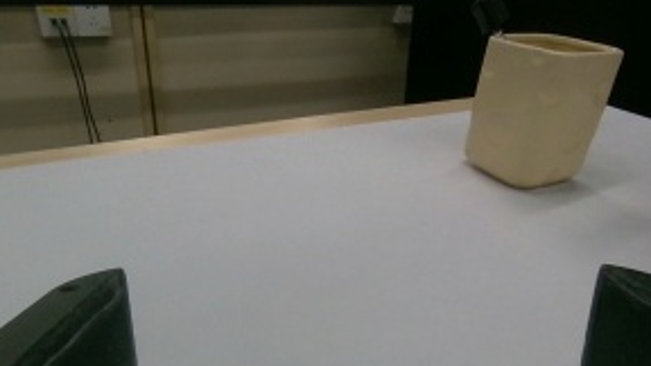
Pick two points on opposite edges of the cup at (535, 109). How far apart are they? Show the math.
Actual span ~ 9.7 cm
Edges: (475, 93), (595, 125)
Span in pixels = sqrt((595 - 475)**2 + (125 - 93)**2) = 124 px
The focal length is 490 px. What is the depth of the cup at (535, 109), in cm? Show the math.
Distance = focal length * actual span / span in pixels = 490 * 9.7 / 124 = 38.3 cm
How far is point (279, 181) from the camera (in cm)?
39.6
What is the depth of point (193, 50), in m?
1.444
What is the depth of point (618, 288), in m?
0.085
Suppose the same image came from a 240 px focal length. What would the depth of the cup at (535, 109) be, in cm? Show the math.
Distance = focal length * actual span / span in pixels = 240 * 9.7 / 124 = 18.8 cm
